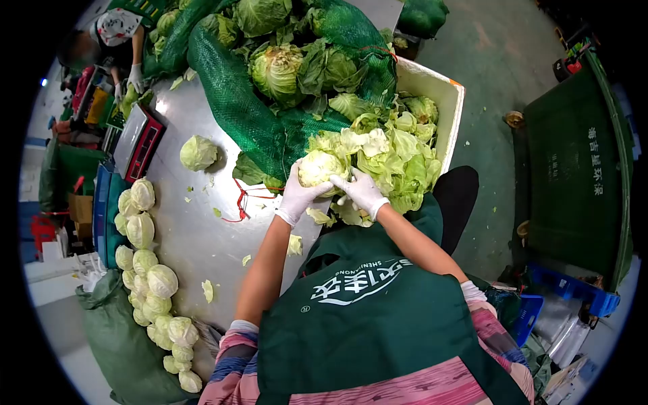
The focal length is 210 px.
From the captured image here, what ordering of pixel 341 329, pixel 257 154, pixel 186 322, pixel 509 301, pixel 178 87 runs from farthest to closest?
pixel 509 301 → pixel 178 87 → pixel 186 322 → pixel 257 154 → pixel 341 329

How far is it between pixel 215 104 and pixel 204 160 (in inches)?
7.50

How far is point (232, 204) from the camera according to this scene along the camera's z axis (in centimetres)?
57.9

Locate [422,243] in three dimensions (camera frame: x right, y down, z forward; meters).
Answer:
(0.162, 0.067, 0.347)

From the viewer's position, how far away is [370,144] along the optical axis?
563mm

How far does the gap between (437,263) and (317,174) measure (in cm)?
29.8

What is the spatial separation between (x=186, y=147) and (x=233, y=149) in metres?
0.16

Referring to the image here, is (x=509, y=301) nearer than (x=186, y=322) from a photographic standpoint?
No

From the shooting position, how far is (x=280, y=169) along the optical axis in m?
0.51

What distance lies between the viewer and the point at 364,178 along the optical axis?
43.8 centimetres

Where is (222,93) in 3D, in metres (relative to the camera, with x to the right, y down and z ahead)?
(-0.257, -0.264, 0.383)

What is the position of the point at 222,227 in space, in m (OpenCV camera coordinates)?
(-0.346, 0.066, 0.585)

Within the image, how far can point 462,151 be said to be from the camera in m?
1.23

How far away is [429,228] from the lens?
1.503 ft

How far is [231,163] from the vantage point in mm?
582

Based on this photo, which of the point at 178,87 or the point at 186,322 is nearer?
the point at 186,322

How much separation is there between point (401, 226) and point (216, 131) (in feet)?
2.13

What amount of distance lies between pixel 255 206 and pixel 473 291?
1.851 feet

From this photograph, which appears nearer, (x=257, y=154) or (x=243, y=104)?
(x=243, y=104)

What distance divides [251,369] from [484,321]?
0.30 m

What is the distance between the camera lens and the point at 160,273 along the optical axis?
0.52m

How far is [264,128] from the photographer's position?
457 mm

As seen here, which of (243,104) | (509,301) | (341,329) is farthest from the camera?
(509,301)
